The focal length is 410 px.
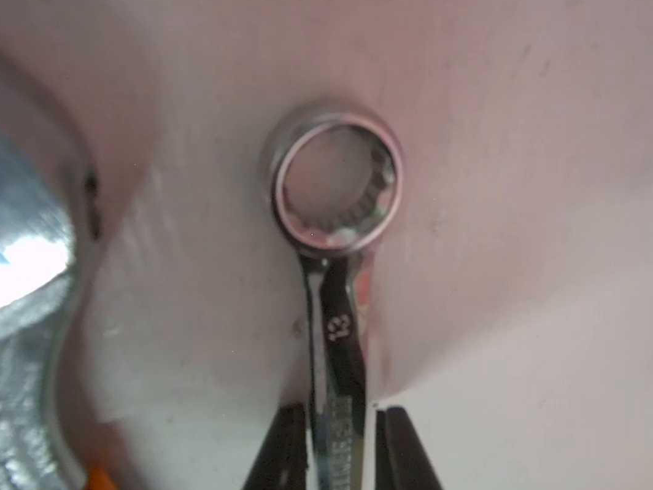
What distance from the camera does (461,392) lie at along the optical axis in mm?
118

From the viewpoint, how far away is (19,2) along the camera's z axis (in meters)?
0.05

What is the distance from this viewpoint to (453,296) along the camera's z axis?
0.307ft

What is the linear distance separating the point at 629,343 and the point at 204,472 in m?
0.13

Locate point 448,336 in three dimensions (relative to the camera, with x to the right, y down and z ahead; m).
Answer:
(0.030, 0.020, 0.102)

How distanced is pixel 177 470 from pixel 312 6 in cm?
10.0

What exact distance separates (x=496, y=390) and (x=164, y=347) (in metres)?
0.09

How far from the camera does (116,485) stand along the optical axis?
10.3 centimetres

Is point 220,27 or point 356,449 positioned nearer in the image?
point 220,27

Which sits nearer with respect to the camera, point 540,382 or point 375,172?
point 375,172

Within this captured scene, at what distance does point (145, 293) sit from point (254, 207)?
24 millimetres

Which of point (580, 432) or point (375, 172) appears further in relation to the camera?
point (580, 432)

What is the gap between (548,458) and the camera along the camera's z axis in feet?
0.53

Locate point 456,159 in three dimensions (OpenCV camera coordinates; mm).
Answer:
(24, -15, 72)

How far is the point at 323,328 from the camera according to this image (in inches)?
3.08

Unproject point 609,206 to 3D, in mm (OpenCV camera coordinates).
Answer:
(65, -8, 89)

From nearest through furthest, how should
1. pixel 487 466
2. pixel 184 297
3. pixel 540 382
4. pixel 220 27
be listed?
pixel 220 27 < pixel 184 297 < pixel 540 382 < pixel 487 466

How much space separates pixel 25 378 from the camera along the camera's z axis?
65 mm

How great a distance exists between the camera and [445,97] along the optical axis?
64 mm

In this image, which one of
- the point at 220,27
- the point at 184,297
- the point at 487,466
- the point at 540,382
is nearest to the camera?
the point at 220,27

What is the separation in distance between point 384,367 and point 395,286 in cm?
2.5

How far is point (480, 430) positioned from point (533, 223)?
2.95 inches

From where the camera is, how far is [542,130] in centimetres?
7.2
